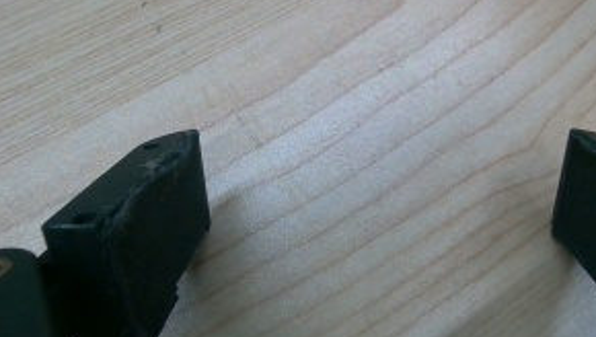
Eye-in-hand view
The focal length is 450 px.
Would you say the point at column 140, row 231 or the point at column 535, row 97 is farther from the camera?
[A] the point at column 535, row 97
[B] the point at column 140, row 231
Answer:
[A] the point at column 535, row 97
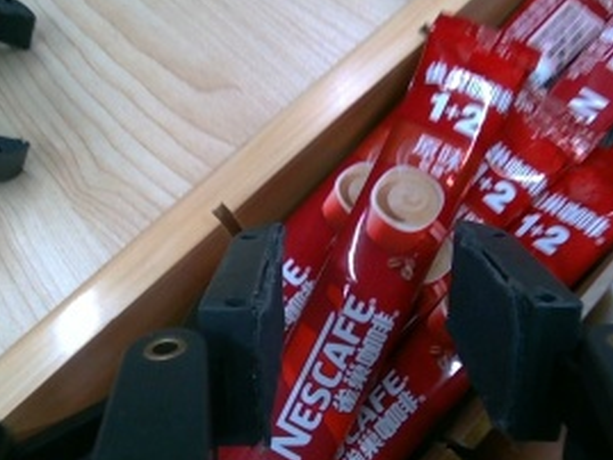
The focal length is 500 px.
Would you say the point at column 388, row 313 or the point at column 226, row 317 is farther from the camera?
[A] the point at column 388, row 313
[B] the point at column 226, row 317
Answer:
[A] the point at column 388, row 313
